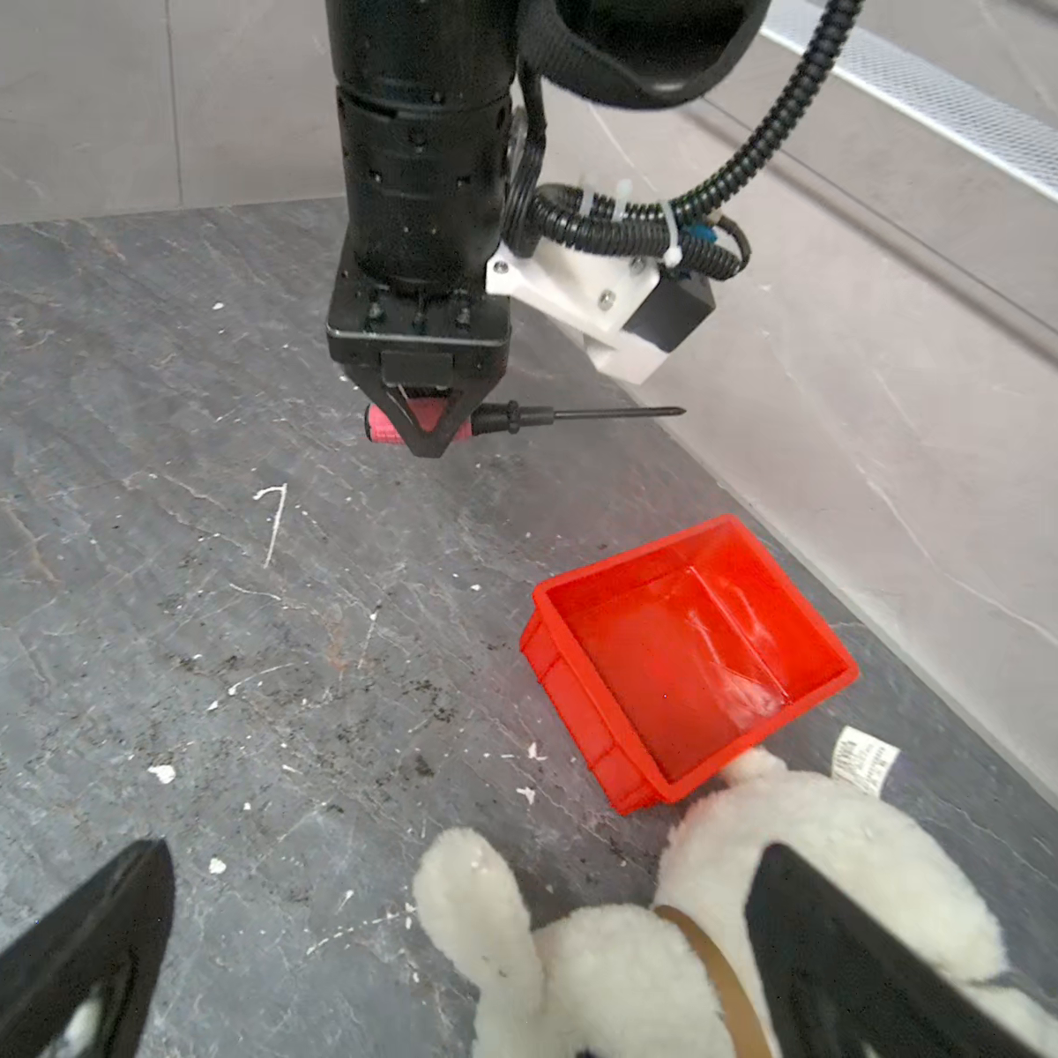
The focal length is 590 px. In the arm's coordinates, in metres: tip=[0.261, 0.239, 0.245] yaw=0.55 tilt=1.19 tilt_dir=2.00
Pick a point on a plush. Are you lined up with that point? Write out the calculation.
Plush: at (596, 982)
Where the gripper would land if lowered vertically: (315, 990)
Gap right in the picture ≈ 0.102 m
Gap up in the picture ≈ -0.002 m
Picture right, in the arm's axes = (cos(yaw), sin(yaw)) = (cos(0.55), sin(0.55)) = (0.853, 0.523)
Picture up, in the arm's axes = (-sin(yaw), cos(yaw)) = (-0.523, 0.853)
Move = gap right * picture right + gap up * picture up = 0.102 * (0.853, 0.523) + (-0.002) * (-0.523, 0.853) = (0.088, 0.052) m
Goal = tip + move = (0.261, 0.239) + (0.088, 0.052) = (0.349, 0.291) m
Distance to move = sqrt(0.088^2 + 0.052^2) = 0.102 m
Lined up (within 0.02 m)? 0.102 >= 0.02, so no
